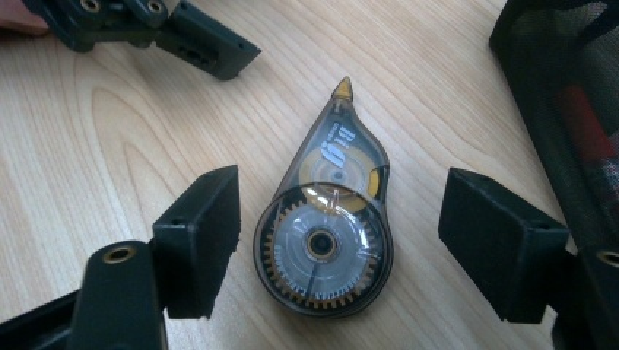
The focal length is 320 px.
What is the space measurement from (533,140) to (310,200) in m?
0.11

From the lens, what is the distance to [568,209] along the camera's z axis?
0.13 metres

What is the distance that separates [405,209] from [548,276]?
65 millimetres

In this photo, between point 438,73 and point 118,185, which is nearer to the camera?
point 118,185

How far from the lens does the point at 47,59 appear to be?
0.539ft

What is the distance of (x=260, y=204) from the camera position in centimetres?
13.1

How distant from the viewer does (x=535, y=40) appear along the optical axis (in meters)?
0.14

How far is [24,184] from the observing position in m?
0.13

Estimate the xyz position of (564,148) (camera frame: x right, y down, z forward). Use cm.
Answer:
(10.6, -1.1, 13.0)

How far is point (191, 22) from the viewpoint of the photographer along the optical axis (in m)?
0.12

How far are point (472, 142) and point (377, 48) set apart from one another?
7.0 centimetres

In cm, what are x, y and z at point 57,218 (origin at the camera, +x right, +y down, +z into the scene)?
(-10.1, 1.7, 12.7)

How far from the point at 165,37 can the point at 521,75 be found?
160 millimetres

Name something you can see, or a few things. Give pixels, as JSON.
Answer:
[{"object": "clear smoky correction tape dispenser", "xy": [326, 235]}]

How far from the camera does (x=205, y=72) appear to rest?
148mm

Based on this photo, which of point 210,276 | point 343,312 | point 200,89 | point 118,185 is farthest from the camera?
point 200,89

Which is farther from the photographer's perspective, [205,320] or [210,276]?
[205,320]

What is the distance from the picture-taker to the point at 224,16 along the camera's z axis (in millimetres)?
180
